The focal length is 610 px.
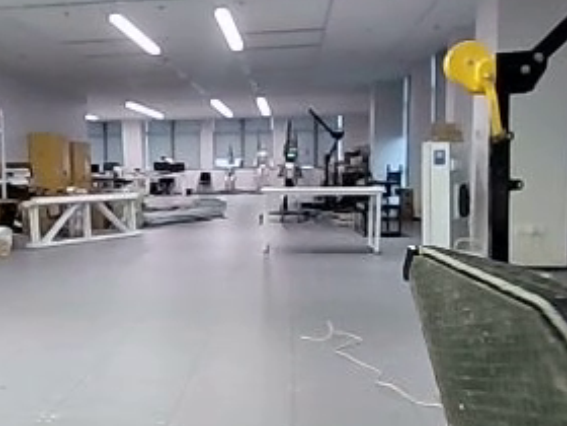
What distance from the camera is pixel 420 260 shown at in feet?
0.320

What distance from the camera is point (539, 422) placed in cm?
7.1

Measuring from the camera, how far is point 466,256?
87 mm

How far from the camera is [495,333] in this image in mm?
78
